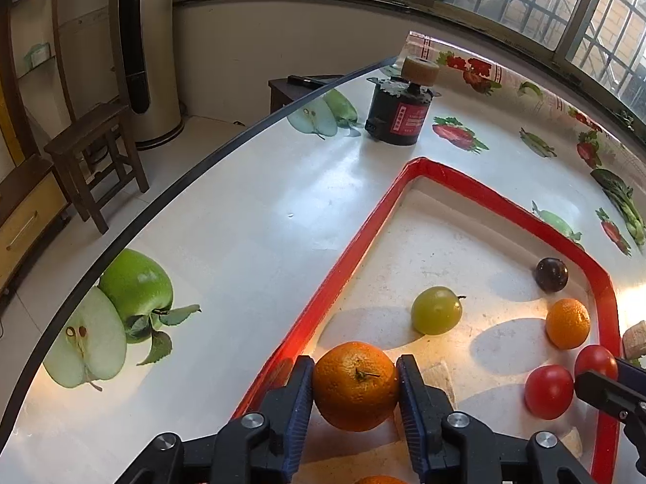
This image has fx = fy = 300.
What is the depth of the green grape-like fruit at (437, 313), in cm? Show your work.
Physical size ~ 2.6 cm
Endpoints: (437, 286), (437, 334)
Apparent size = 334 - 286 = 48 px
Distance = focal length * physical size / apparent size = 300 * 2.6 / 48 = 16.2 cm
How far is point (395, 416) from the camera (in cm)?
13.3
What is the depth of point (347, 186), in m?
0.223
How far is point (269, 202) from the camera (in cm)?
19.3
